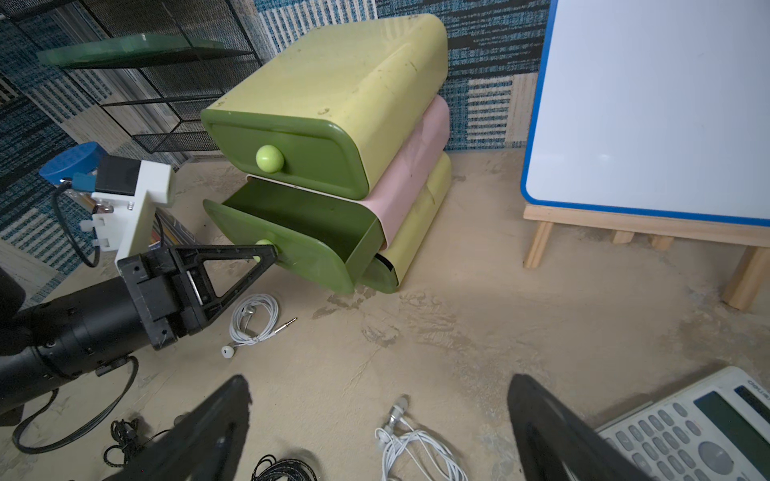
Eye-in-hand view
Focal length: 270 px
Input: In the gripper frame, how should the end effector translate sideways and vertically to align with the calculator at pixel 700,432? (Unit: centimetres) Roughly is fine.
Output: Move the gripper 25 cm right and 14 cm down.
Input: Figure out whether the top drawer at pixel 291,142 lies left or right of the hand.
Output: I'd say left.
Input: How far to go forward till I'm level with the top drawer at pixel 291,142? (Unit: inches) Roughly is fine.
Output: Close to 7 in.
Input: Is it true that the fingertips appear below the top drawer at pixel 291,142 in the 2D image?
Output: Yes.
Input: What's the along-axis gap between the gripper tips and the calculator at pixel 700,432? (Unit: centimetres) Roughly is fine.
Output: That'd be 7 cm.
